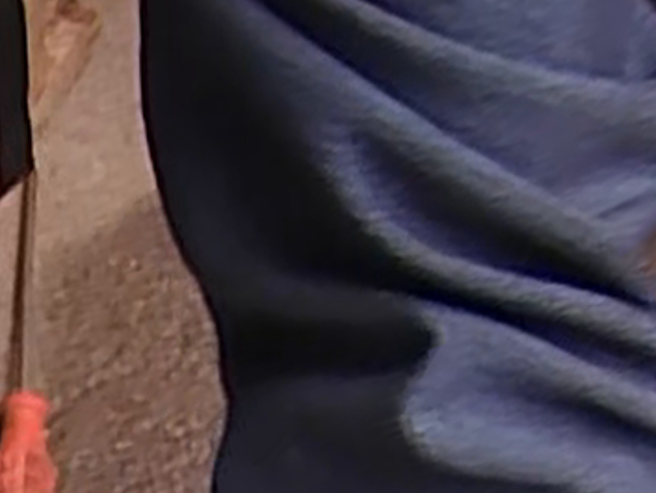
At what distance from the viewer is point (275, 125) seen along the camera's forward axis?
266mm

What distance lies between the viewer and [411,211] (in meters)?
0.26

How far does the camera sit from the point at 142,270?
716 mm

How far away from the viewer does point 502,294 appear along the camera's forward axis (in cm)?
26.9

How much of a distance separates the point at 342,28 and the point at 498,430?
7.6 centimetres

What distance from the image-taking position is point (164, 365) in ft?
2.25

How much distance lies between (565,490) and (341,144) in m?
0.07

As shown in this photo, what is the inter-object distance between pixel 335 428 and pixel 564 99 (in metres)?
0.07

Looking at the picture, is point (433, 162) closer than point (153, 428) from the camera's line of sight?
Yes

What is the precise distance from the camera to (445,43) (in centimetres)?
25.6

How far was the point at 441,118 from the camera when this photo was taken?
0.26 metres

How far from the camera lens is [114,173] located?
29.64 inches

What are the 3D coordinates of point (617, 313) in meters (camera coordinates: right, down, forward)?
(0.051, 0.012, 0.275)

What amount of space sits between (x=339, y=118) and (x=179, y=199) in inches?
2.21

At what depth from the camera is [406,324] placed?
26.8 centimetres

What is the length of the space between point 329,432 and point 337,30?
0.246 ft

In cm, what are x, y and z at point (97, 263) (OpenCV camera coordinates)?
(-11.3, 0.8, 72.0)

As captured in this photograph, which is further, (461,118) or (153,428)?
(153,428)

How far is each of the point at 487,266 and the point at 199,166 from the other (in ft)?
0.20

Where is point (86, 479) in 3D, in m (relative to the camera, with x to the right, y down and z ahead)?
(-0.107, 0.104, 0.649)
